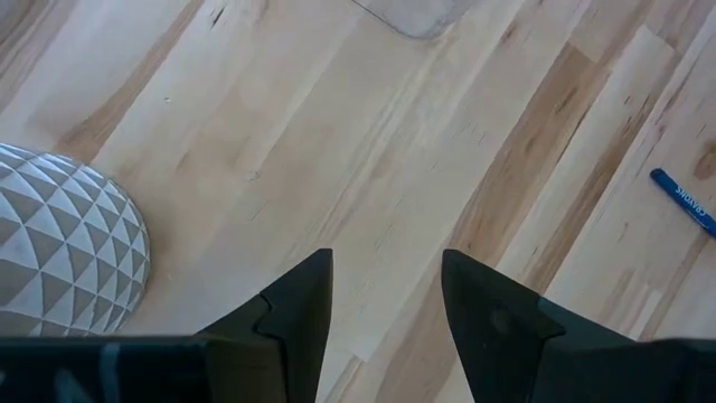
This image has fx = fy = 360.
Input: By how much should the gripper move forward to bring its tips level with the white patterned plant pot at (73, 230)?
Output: 4.4 cm
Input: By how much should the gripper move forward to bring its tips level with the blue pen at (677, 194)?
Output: 17.1 cm
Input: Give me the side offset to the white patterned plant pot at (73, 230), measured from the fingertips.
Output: 13.3 cm to the left
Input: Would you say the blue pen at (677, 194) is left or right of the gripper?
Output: right
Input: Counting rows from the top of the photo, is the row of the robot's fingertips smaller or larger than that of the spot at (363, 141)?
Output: larger
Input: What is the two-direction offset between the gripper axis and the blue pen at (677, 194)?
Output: 23.7 cm to the right, 3.3 cm down
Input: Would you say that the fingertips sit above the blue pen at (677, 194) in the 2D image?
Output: no
